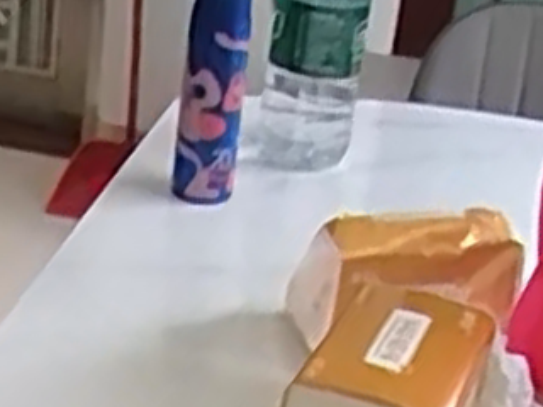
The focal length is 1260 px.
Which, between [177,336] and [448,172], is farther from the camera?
[448,172]

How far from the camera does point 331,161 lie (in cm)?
122.8

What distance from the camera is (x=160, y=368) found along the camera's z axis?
89.7 centimetres

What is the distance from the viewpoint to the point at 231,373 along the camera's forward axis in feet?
2.87

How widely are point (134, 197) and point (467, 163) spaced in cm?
45.3

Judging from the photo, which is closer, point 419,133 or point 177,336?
point 177,336

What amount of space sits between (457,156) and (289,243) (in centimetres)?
33.7

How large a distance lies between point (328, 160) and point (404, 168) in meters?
0.27

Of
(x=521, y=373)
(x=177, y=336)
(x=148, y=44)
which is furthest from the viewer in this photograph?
(x=148, y=44)

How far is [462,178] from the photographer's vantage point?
4.733 feet

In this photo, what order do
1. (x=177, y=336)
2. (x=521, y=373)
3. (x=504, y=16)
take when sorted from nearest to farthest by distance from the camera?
(x=521, y=373) → (x=177, y=336) → (x=504, y=16)

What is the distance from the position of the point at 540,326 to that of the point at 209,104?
1.127 ft

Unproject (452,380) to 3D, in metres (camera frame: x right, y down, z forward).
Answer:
(0.098, 0.096, 0.690)

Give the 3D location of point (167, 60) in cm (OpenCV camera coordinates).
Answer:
(-22.5, -30.9, 271.1)

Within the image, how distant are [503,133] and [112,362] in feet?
2.18

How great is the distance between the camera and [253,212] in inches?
47.56

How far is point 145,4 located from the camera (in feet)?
8.84

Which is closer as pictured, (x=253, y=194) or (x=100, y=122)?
(x=253, y=194)

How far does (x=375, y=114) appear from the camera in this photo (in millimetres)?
1515

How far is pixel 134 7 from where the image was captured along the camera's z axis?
2.73 meters

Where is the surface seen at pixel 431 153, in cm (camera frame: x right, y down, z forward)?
(18.4, -5.8, 145.9)

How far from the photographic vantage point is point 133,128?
289.5 centimetres

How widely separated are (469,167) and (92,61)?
1644 millimetres
